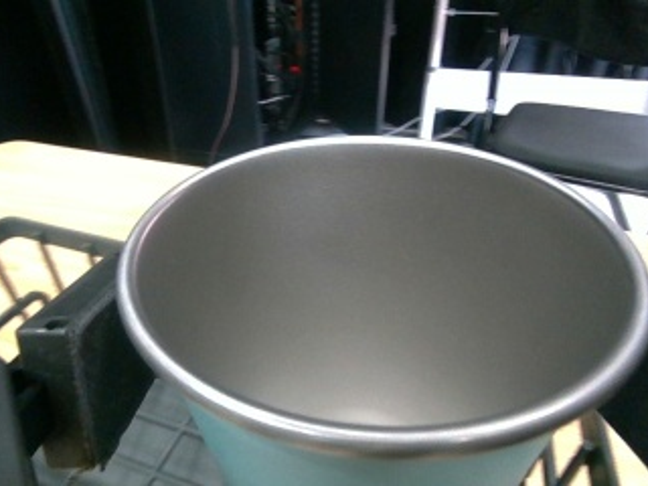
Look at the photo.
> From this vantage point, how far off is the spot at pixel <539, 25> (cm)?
81.0 cm
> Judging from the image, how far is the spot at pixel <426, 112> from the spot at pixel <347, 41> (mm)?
396 mm
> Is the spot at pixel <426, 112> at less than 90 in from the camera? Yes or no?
yes
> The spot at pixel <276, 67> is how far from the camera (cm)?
175.9 cm
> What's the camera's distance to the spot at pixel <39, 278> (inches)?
12.3 in
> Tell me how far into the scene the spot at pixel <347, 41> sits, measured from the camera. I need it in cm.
163.8 cm
